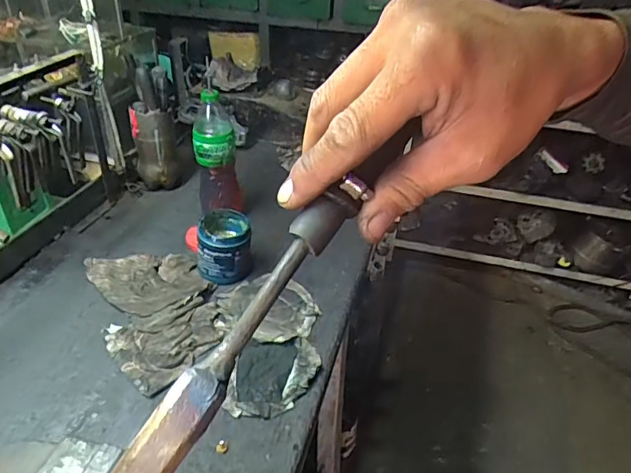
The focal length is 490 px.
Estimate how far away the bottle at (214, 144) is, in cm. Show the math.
Endpoints: (208, 88), (221, 208)
Actual span ≈ 23.4 cm
Apparent span = sqrt((221 - 208)^2 + (208 - 88)^2) = 121 px
Distance = focal length * actual span / apparent span = 490 * 23.4 / 121 = 94.8 cm
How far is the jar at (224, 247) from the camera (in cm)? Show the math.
Endpoints: (224, 208), (224, 285)
Actual span ≈ 13.5 cm
Apparent span = 285 - 208 = 77 px
Distance = focal length * actual span / apparent span = 490 * 13.5 / 77 = 85.9 cm
